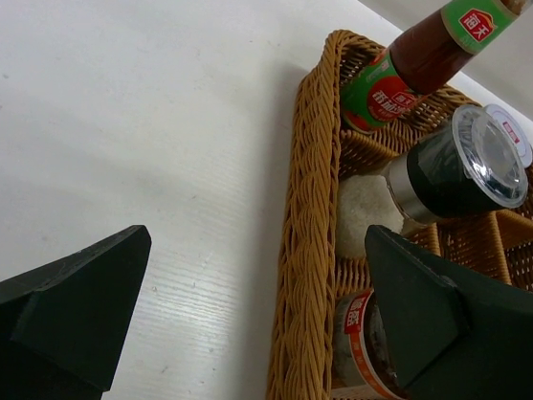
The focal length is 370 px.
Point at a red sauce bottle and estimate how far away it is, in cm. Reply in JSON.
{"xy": [424, 57], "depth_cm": 27.2}
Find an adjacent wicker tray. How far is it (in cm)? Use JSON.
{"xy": [516, 247], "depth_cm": 39.2}
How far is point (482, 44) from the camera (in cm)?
25.5
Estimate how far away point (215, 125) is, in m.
0.297
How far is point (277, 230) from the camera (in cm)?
28.6
